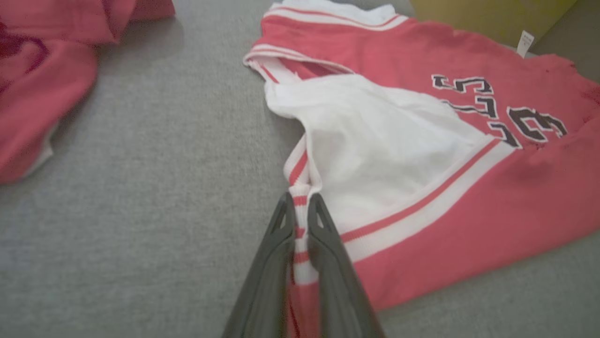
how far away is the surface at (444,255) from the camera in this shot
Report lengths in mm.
About 109 millimeters from the camera.
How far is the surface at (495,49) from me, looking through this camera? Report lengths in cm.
The surface at (495,49) sits about 27.7 centimeters away.
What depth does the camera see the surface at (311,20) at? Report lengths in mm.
Close to 201 millimeters.
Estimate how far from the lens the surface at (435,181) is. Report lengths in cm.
About 12.5 centimeters from the camera.
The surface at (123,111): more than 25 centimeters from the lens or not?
No.
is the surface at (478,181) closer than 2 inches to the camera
No.
